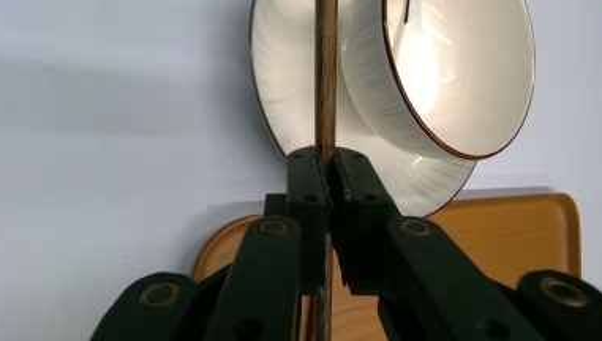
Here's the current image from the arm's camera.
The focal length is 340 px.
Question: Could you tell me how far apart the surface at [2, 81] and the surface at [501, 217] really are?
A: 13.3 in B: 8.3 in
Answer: A

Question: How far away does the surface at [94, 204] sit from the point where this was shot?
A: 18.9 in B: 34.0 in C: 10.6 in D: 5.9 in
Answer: D

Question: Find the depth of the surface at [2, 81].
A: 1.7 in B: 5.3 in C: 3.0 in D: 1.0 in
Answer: B

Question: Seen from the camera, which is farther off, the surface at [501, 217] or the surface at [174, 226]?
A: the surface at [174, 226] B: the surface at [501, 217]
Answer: B

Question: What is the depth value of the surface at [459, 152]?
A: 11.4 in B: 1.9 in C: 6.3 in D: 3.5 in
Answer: C

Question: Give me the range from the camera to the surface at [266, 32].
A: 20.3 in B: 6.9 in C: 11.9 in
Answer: B

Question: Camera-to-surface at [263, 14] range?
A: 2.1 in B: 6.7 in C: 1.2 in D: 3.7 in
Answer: B

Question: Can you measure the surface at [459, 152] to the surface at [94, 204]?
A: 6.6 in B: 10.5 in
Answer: A

